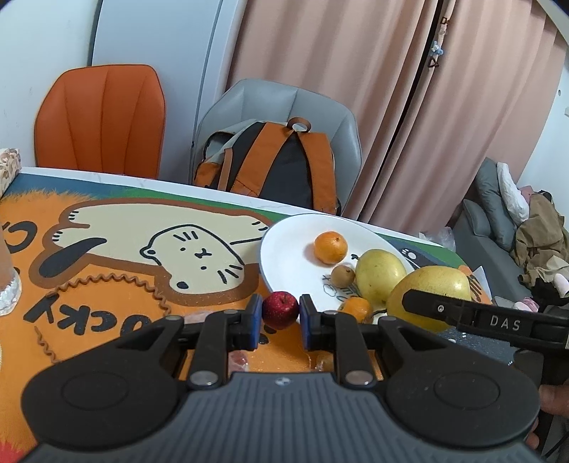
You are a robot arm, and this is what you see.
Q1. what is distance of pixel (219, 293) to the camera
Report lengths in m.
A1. 0.269

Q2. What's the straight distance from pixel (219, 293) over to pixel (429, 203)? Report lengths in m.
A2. 1.904

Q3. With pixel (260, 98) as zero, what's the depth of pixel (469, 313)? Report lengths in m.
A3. -0.585

